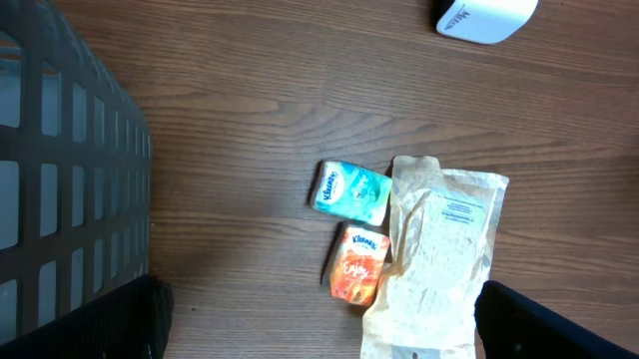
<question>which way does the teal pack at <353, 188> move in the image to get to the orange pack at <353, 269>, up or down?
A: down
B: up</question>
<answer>A: down</answer>
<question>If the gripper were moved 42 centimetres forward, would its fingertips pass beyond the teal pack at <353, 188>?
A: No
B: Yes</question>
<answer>B: Yes</answer>
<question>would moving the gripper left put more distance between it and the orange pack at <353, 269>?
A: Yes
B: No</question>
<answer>A: Yes</answer>
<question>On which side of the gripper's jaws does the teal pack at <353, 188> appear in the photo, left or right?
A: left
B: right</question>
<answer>B: right</answer>
